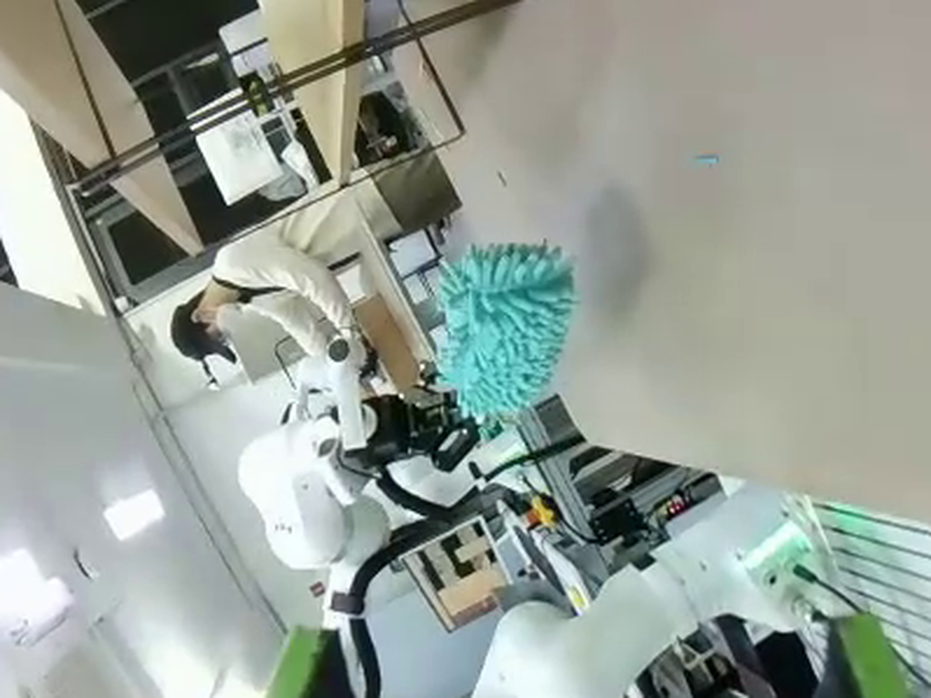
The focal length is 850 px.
width (the fluffy teal microfibre duster) - 107 mm.
depth of the fluffy teal microfibre duster - 680 mm.
